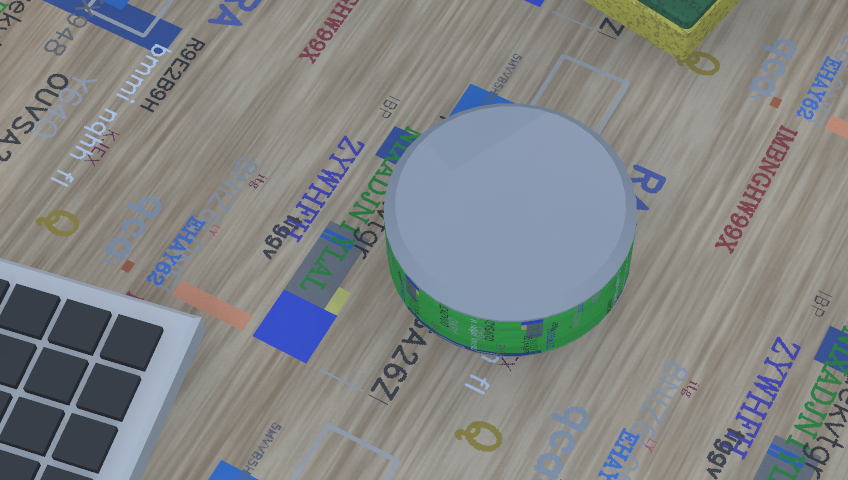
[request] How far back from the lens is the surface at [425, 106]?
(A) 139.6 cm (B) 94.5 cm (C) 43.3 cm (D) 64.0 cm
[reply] (D) 64.0 cm
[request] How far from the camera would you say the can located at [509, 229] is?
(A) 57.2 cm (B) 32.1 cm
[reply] (A) 57.2 cm
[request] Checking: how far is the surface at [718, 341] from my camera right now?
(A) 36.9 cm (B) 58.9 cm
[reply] (B) 58.9 cm
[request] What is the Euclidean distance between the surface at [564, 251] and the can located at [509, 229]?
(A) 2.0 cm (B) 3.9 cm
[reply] (A) 2.0 cm
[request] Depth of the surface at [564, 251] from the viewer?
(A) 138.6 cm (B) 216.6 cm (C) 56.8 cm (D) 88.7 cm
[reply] (C) 56.8 cm
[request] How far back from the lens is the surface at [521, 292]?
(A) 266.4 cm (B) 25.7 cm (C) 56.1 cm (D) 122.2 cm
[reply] (C) 56.1 cm
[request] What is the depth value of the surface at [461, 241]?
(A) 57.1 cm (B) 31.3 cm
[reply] (A) 57.1 cm
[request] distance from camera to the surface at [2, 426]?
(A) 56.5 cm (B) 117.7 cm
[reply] (A) 56.5 cm
